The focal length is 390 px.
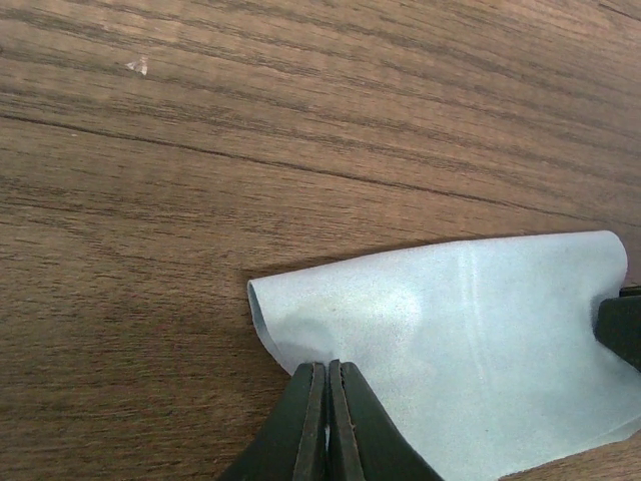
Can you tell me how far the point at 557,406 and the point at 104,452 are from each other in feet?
0.409

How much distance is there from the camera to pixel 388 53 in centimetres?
14.0

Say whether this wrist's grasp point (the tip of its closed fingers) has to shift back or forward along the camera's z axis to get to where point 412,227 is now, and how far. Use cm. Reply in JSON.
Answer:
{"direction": "forward", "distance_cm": 2.8}

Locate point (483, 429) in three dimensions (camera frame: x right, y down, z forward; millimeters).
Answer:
(45, 53, 111)

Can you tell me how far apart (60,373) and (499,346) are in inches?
4.53

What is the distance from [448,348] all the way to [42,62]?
0.431 feet

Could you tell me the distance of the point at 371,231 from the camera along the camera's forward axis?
0.118 metres

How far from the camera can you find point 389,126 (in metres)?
0.131

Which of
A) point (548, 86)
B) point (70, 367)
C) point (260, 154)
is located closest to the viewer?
point (70, 367)

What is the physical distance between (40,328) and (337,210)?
77 mm

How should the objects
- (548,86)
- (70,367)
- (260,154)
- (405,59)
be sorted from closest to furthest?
(70,367) → (260,154) → (405,59) → (548,86)

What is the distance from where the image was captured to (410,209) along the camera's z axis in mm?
125

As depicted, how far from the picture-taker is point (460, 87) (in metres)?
0.148

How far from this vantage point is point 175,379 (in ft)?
0.293

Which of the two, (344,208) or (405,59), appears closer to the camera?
(344,208)

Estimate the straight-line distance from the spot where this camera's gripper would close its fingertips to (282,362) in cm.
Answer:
1.2

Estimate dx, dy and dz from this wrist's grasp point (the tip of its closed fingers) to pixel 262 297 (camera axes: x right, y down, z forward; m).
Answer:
(-0.016, -0.021, 0.003)

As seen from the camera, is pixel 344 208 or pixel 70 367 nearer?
pixel 70 367

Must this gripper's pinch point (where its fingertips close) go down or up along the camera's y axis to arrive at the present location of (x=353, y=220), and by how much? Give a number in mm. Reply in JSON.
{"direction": "up", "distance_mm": 41}

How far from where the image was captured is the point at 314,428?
0.064 meters

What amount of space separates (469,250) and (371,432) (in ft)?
0.254

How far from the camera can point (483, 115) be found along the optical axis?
14.9 cm

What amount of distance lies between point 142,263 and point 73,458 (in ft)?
0.139

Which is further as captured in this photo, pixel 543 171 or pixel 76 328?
pixel 543 171

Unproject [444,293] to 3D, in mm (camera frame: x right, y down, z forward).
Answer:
(35, 14, 115)

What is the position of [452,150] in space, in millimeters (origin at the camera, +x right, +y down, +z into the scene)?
(45, -33, 138)

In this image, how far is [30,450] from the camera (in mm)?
77
